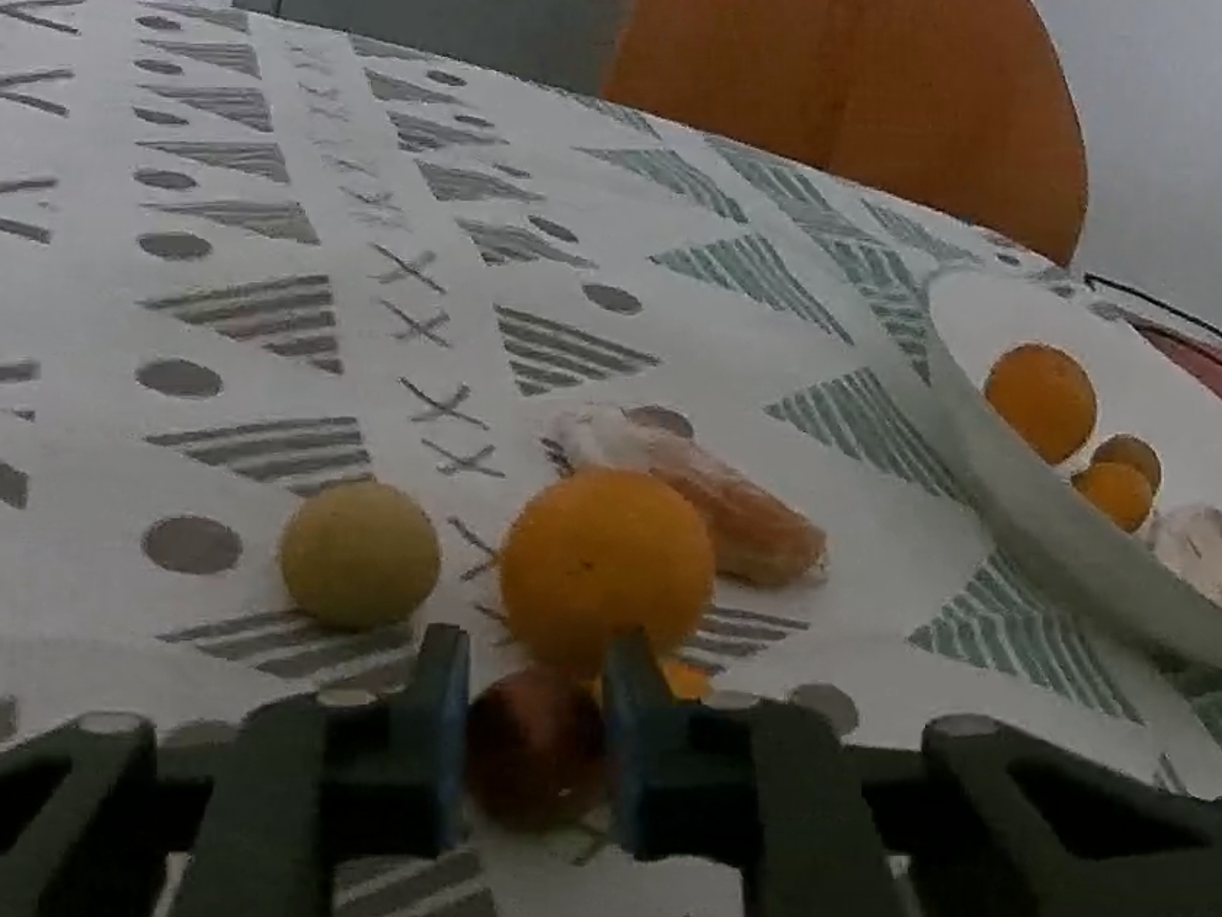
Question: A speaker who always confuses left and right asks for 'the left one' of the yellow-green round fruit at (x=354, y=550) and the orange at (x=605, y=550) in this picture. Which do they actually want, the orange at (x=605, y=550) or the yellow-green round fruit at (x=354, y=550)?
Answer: the orange

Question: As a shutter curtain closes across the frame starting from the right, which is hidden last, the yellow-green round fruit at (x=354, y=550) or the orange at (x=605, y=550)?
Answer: the yellow-green round fruit

